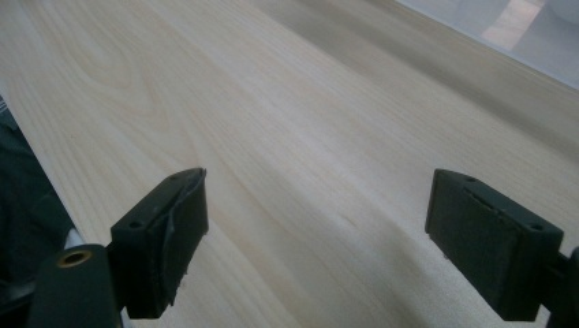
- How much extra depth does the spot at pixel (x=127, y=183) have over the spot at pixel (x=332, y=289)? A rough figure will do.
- ~3 centimeters.
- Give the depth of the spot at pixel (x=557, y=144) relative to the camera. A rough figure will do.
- ~13 centimeters.
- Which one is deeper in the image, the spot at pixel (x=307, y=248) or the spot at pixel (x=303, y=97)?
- The spot at pixel (x=303, y=97).
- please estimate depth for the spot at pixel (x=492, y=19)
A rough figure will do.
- ~16 centimeters.
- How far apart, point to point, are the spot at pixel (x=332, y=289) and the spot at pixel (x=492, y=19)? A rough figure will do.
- ~17 centimeters.
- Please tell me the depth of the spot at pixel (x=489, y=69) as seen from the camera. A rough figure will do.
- ~15 centimeters.
